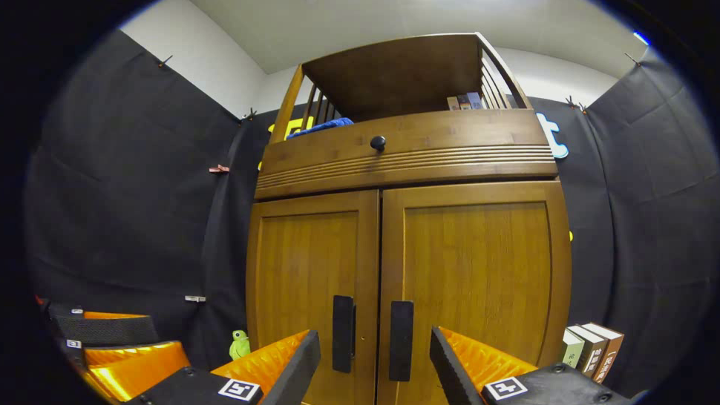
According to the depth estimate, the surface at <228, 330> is 834 mm from the camera.
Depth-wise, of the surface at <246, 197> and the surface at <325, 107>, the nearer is the surface at <325, 107>.
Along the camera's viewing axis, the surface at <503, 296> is 249 mm out.
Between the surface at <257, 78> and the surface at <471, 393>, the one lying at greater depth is the surface at <257, 78>.
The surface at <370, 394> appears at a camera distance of 267 mm.
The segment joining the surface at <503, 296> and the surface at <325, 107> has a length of 892 mm.
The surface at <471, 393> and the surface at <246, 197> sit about 1152 mm from each other.
